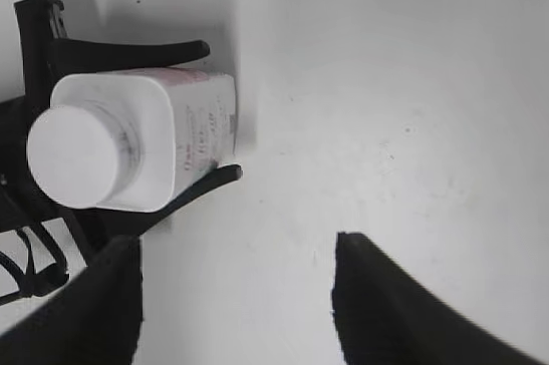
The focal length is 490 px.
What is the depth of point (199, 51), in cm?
26.7
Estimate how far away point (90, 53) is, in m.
0.233
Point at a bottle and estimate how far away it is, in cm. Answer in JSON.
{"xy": [123, 140], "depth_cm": 17.3}
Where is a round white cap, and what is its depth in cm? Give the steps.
Location: (81, 156)
Endpoints: (47, 111), (110, 196)
Span in pixels = √((110 − 47)² + (196 − 111)²) = 106 px
True span ≈ 3.7 cm
Distance = focal length × true span ÷ span in pixels = 490 × 3.7 ÷ 106 = 17.1 cm
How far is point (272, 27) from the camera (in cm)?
27.2
